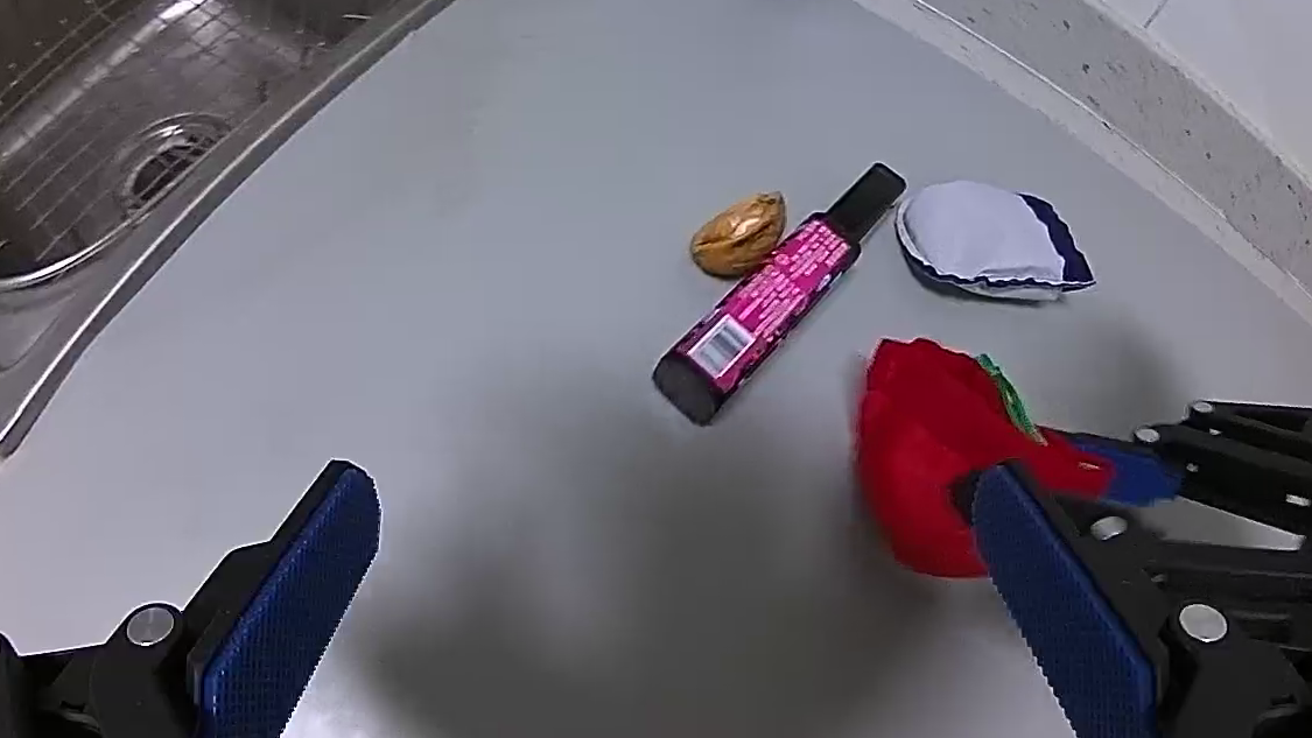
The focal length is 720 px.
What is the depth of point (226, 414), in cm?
17.8
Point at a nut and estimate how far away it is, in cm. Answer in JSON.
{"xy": [751, 225], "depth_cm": 24.0}
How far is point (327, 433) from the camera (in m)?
0.18
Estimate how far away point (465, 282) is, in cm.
22.1
